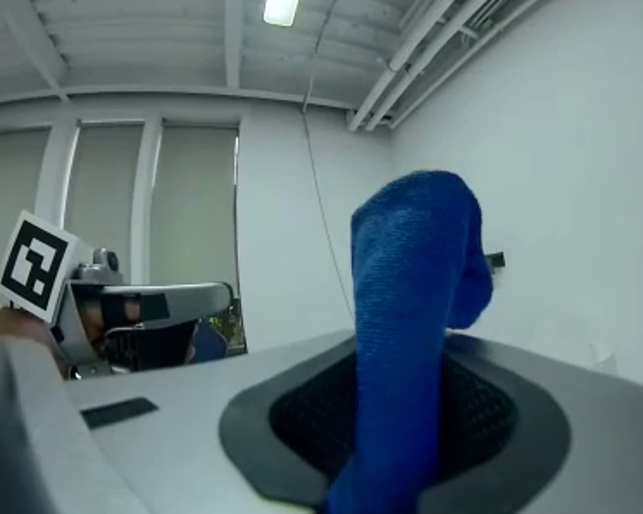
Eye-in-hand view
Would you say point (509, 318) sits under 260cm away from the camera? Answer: yes
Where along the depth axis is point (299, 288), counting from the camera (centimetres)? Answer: The depth is 228.7cm.
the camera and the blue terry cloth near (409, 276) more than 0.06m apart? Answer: yes
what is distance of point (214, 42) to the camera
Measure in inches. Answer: Roughly 64.7in from the viewpoint.
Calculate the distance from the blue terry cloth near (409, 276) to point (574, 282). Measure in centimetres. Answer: Estimated: 147.2cm.
